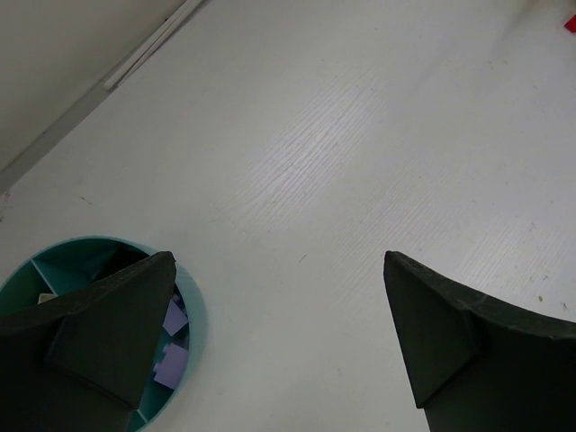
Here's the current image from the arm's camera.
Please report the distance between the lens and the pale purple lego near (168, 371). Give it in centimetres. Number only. 28.1
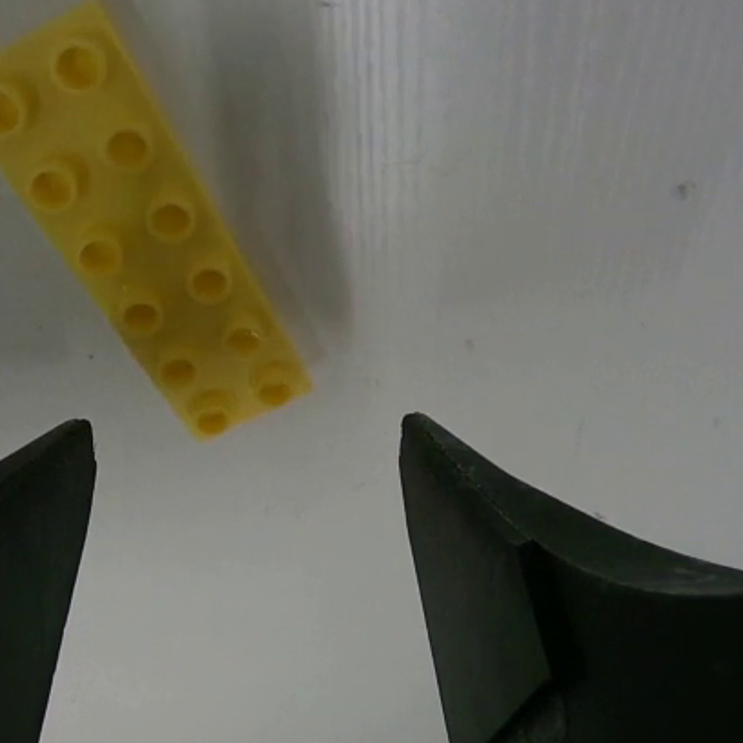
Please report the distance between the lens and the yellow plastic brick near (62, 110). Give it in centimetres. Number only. 13.0
